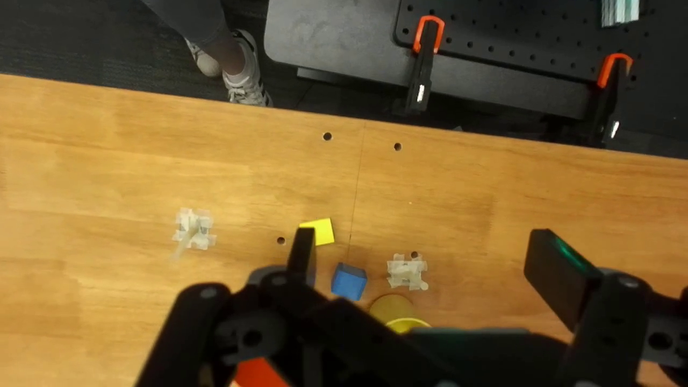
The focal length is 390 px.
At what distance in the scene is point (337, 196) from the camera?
0.460 meters

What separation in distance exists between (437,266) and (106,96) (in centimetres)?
42.4

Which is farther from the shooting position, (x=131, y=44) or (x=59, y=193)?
(x=131, y=44)

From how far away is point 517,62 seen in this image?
19.19 inches

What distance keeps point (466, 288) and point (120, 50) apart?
1218 millimetres

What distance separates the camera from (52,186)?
0.444m

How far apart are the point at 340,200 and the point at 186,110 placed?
0.199 m

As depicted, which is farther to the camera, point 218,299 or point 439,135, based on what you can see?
point 439,135

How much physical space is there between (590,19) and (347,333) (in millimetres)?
556

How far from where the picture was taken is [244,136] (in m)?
0.444

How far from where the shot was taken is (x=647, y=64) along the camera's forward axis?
0.495 meters

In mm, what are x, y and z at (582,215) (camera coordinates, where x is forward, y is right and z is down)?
(475, 286, 24)

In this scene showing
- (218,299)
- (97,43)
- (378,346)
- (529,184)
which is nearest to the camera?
(378,346)

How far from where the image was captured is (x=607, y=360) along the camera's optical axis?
76 millimetres

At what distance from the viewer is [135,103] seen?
433 mm

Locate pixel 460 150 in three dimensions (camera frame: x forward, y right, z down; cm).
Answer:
(45.7, 13.4, -5.1)

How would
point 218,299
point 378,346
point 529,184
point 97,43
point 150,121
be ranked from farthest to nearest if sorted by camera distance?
point 97,43
point 529,184
point 150,121
point 218,299
point 378,346

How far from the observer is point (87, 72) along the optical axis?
1.195 metres

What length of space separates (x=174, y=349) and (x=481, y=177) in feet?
1.405

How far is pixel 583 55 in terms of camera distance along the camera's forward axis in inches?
19.28

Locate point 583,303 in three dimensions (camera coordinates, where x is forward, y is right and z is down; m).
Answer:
(0.123, 0.074, 0.034)

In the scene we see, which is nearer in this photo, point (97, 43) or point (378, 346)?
point (378, 346)

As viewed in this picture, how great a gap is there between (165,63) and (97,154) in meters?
0.883
